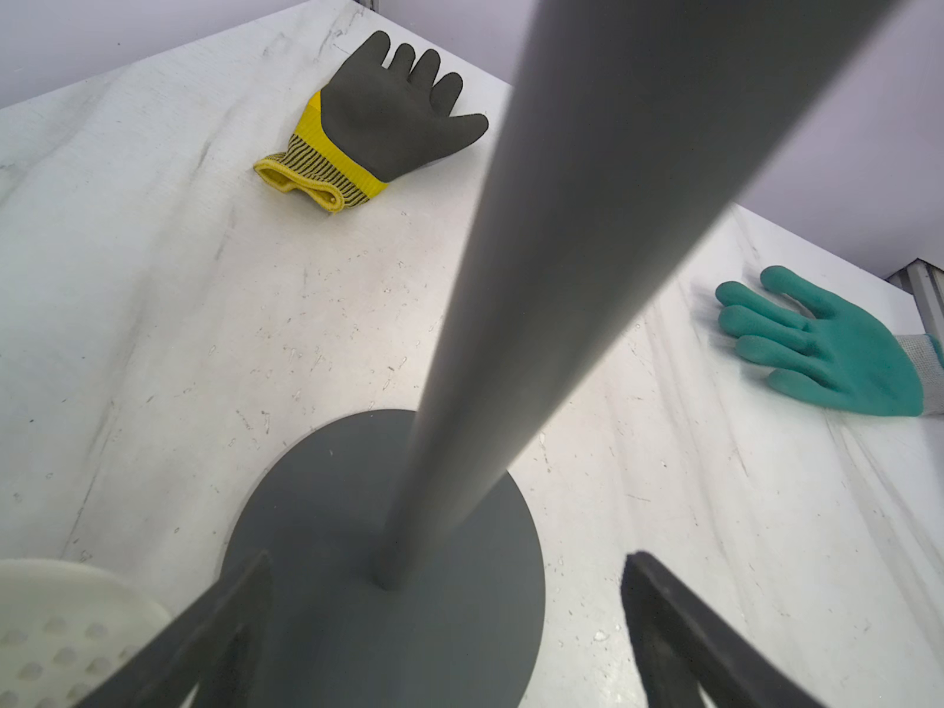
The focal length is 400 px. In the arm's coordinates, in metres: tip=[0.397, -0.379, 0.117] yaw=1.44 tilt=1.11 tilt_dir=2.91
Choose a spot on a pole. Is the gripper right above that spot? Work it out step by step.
Pole: at (661, 94)
Spot straight below the gripper: (413, 609)
Offset right in the image ~ -0.001 m
Offset up in the image ~ 0.019 m
Image right, in the arm's axes = (cos(yaw), sin(yaw)) = (cos(1.44), sin(1.44)) = (0.130, 0.991)
Image up, in the arm's axes = (-sin(yaw), cos(yaw)) = (-0.991, 0.130)
Move = offset right * image right + offset up * image up = -0.001 * (0.130, 0.991) + 0.019 * (-0.991, 0.130) = (-0.019, 0.001) m
Goal = tip + move = (0.397, -0.379) + (-0.019, 0.001) = (0.378, -0.378) m
Distance to move = sqrt((-0.019)**2 + 0.001**2) = 0.019 m
Lined up (within 0.02 m)? 0.019 < 0.02, so yes
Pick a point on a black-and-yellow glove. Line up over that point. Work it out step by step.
Black-and-yellow glove: at (377, 124)
Spot straight below the gripper: (413, 609)
Offset right in the image ~ -0.048 m
Offset up in the image ~ 0.298 m
Image right, in the arm's axes = (cos(yaw), sin(yaw)) = (cos(1.44), sin(1.44)) = (0.130, 0.991)
Image up, in the arm's axes = (-sin(yaw), cos(yaw)) = (-0.991, 0.130)
Move = offset right * image right + offset up * image up = -0.048 * (0.130, 0.991) + 0.298 * (-0.991, 0.130) = (-0.302, -0.009) m
Goal = tip + move = (0.397, -0.379) + (-0.302, -0.009) = (0.095, -0.388) m
Distance to move = sqrt((-0.302)**2 + (-0.009)**2) = 0.302 m
Lined up before moving (within 0.02 m)? 0.302 >= 0.02, so no
